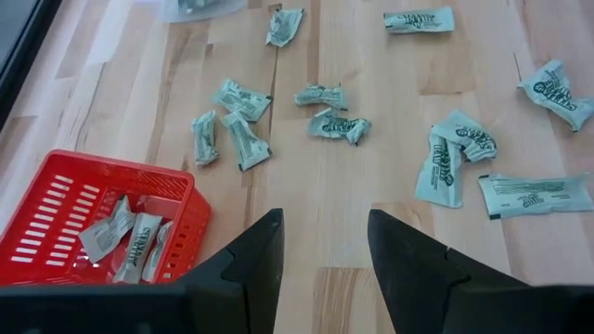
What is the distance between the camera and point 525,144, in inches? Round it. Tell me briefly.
The distance between the lens and point 525,144 is 9 inches.

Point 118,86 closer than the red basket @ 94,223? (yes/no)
No

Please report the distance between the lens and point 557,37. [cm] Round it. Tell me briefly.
Point 557,37 appears at a camera distance of 24 centimetres.

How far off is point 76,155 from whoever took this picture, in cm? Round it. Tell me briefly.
Measured from the camera, point 76,155 is 25 centimetres away.

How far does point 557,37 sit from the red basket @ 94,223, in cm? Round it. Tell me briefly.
As the crow flies, the red basket @ 94,223 to point 557,37 is 44 centimetres.

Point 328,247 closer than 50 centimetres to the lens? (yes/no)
Yes

